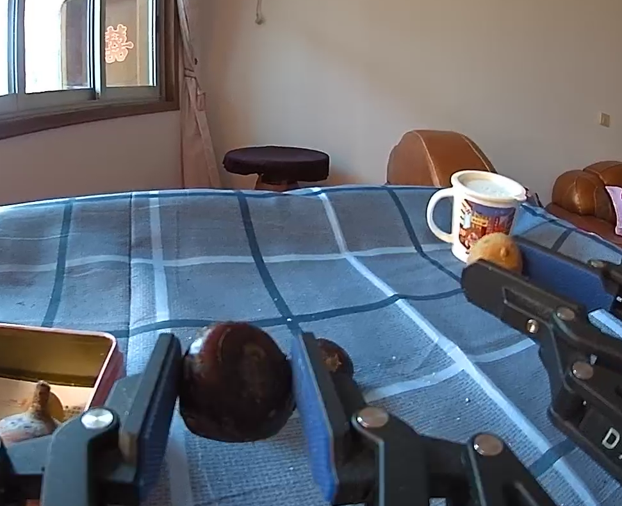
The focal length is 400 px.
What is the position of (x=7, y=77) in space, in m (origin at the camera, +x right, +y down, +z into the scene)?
(-1.088, -0.661, 1.015)

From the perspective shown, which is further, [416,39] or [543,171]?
[543,171]

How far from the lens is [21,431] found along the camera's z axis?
4.73 inches

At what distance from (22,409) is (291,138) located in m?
2.48

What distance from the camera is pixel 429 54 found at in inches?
85.61

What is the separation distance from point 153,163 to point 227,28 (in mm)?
1092

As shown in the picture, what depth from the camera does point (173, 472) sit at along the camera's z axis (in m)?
0.17

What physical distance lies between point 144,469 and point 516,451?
0.723 feet

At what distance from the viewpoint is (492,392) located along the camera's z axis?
0.24 metres

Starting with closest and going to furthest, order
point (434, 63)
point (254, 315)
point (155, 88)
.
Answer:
point (254, 315), point (155, 88), point (434, 63)

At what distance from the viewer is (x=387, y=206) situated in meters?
0.50

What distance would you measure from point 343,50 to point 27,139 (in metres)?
1.90

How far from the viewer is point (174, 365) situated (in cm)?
10.1

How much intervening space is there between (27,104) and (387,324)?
1500 millimetres

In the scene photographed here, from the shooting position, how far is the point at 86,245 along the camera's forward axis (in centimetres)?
35.5

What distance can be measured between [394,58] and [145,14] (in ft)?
5.07

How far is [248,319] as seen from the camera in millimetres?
315

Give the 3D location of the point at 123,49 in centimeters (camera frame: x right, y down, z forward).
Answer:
(-98.0, -112.9, 176.0)

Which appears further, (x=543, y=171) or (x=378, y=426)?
(x=543, y=171)

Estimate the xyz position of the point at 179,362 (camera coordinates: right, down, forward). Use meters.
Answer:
(-0.037, 0.032, 0.106)

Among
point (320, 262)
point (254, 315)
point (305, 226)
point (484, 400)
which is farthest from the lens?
point (305, 226)

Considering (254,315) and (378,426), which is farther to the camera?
(254,315)

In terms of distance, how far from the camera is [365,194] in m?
0.51
